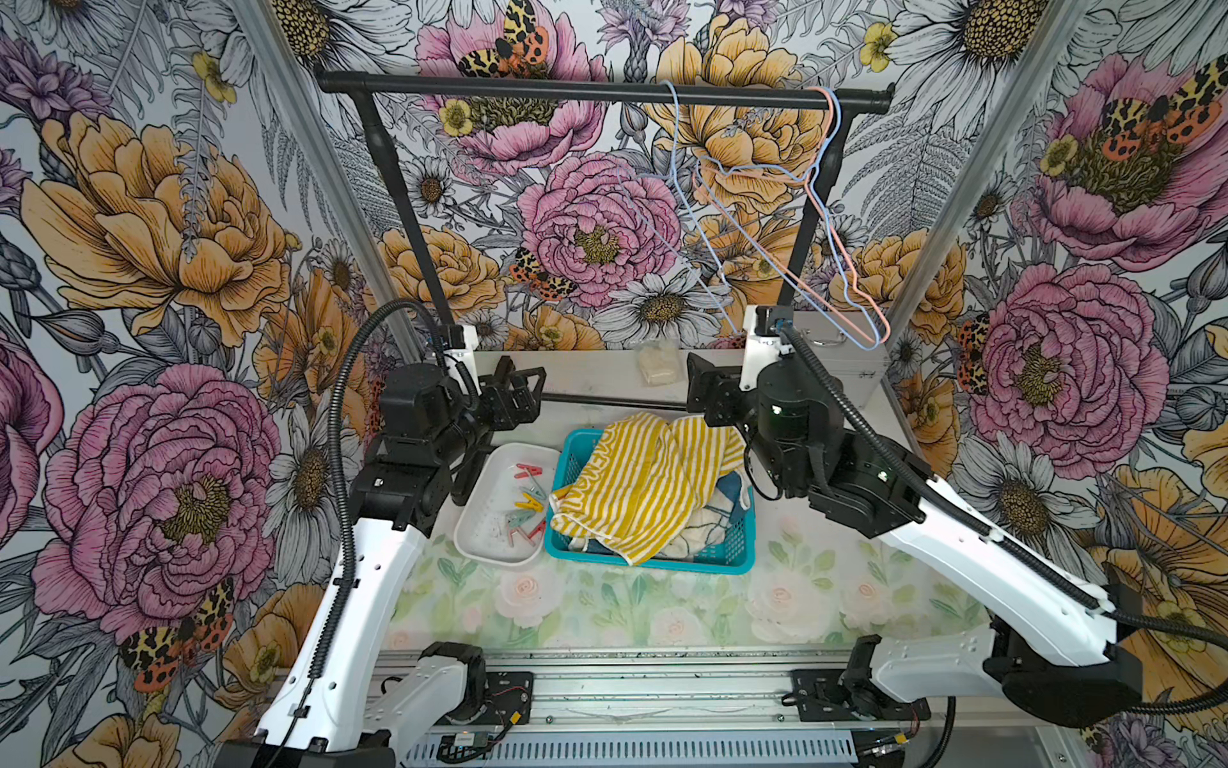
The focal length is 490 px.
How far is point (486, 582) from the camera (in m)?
0.873
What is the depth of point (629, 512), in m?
0.811
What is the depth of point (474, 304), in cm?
116.1
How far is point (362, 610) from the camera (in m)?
0.419
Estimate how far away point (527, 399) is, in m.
0.613
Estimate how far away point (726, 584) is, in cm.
87.1
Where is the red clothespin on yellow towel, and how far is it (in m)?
(536, 534), 0.919 m
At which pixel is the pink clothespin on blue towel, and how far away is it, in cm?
(519, 529), 92.1 cm
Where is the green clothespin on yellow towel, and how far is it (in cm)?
(513, 519), 92.7 cm
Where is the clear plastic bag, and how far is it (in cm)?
(659, 360), 123.0 cm
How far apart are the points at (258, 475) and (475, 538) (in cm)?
36.0
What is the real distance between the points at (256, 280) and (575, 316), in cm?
62.8
